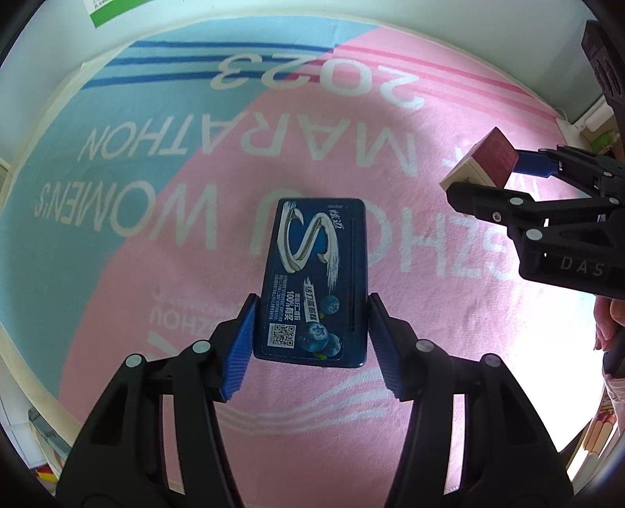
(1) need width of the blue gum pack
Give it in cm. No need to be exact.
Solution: 5 cm
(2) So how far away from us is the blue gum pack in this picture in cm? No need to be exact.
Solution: 11 cm
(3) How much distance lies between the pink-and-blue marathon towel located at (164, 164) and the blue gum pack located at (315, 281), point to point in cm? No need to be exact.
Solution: 16 cm
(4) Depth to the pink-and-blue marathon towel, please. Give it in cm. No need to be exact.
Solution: 16 cm
